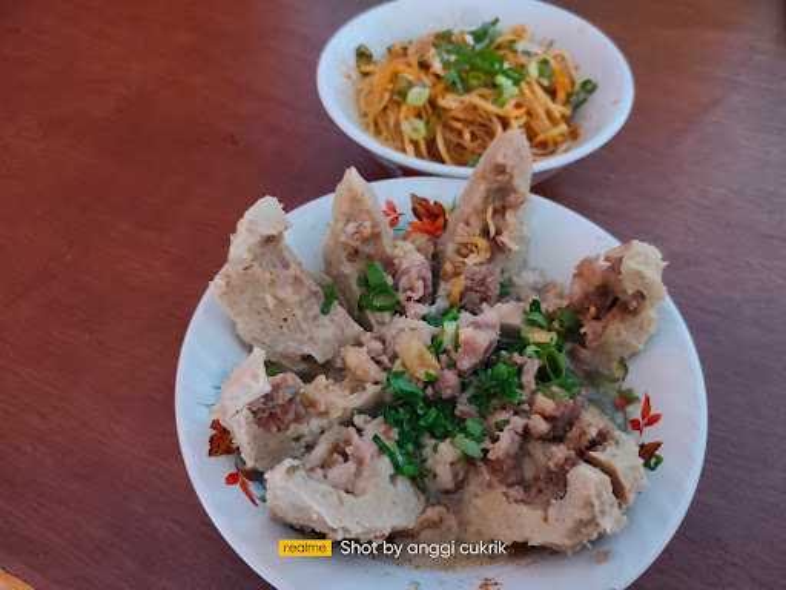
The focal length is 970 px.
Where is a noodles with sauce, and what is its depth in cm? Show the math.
Position in the image: (470, 94)
Opposite edges: (356, 94), (596, 88)
Size in the image = √((596 - 356)² + (94 - 88)²) = 240 px
True size ≈ 12.2 cm
Depth = focal length · true size / size in the image = 970 · 12.2 / 240 = 49.3 cm
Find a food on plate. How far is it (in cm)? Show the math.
Position in the image: (438, 371)
Opposite edges: (238, 334), (659, 417)
Size in the image = √((659 - 238)² + (417 - 334)²) = 429 px
True size ≈ 15.1 cm
Depth = focal length · true size / size in the image = 970 · 15.1 / 429 = 34.1 cm
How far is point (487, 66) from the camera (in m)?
0.50
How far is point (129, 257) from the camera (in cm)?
46.0
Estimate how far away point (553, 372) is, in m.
0.35
